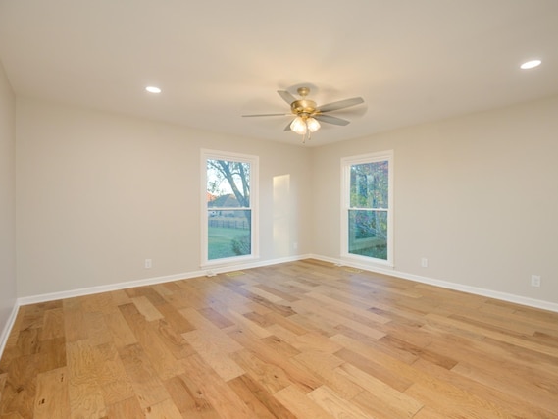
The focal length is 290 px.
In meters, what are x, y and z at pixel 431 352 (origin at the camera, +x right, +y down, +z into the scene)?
(1.28, 1.20, 2.34)

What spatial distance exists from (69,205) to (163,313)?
6.37ft

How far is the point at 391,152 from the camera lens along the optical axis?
4.77 meters

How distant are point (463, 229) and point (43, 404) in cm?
464

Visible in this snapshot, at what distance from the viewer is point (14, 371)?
7.11 ft

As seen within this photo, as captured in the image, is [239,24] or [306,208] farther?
[306,208]

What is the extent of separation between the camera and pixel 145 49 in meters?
2.39

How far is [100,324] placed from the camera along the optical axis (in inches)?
117

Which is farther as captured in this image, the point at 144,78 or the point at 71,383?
the point at 144,78

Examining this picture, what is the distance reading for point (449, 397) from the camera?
70.7 inches

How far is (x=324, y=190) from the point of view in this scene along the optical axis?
20.0 feet

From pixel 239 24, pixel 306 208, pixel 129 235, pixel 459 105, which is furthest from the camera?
pixel 306 208

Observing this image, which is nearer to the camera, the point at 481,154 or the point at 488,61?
the point at 488,61

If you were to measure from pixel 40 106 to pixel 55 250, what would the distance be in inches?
70.2

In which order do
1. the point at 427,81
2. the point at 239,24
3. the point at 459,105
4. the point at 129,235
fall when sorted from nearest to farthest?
the point at 239,24
the point at 427,81
the point at 459,105
the point at 129,235

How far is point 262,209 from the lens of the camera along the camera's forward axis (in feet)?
18.3

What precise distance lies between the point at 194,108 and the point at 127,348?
2824 millimetres

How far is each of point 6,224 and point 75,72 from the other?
162 centimetres

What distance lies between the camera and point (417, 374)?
2045 millimetres

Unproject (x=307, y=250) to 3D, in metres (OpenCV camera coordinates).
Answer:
(0.65, 0.92, 6.36)

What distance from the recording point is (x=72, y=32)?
7.19 feet

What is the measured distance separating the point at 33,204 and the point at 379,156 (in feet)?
16.4

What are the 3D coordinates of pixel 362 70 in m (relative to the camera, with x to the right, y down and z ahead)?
(0.79, -1.31, 2.65)
